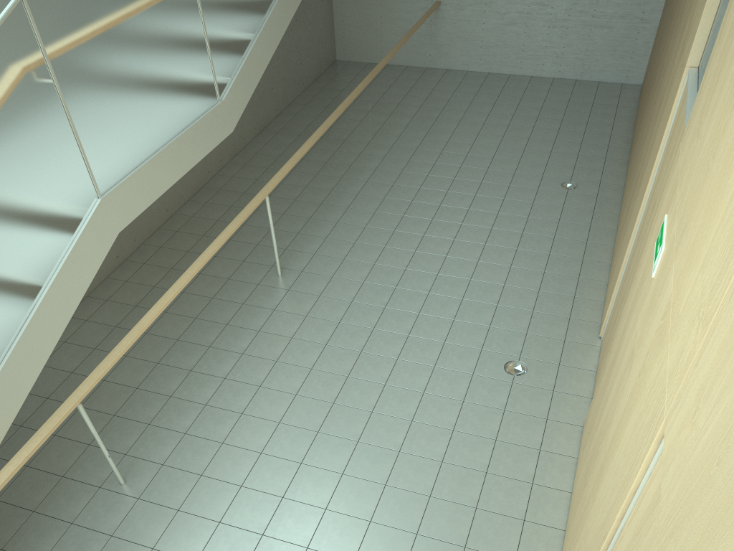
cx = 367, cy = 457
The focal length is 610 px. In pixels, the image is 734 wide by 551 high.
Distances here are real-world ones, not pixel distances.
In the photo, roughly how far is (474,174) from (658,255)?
5.02 meters

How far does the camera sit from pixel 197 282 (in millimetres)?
5954

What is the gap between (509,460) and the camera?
14.3 ft

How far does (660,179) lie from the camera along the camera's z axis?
3.78 meters

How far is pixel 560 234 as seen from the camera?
6.26 meters

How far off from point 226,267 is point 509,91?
547 cm

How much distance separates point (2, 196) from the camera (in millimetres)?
3072

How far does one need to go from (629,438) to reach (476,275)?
3859 millimetres

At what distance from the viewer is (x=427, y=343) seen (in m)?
5.23

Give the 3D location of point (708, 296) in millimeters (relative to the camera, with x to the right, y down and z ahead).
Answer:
(929, -439, 1657)

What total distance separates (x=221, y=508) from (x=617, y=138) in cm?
691

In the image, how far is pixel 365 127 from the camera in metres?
8.13

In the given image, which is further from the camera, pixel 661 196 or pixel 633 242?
pixel 633 242

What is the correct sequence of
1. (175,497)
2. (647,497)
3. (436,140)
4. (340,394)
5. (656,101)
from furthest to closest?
(436,140)
(656,101)
(340,394)
(175,497)
(647,497)

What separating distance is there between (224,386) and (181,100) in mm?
2038

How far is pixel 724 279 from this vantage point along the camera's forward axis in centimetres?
154

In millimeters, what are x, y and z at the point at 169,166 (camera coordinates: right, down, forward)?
(-1361, -2010, 4197)

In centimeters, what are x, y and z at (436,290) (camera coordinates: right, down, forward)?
(66, -158, 572)

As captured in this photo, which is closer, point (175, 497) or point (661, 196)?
point (661, 196)

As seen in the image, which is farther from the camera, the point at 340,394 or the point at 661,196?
the point at 340,394

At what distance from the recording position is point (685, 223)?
7.55 feet

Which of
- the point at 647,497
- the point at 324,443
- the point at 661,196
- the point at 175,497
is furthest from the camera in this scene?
the point at 324,443

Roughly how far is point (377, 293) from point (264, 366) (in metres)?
1.37
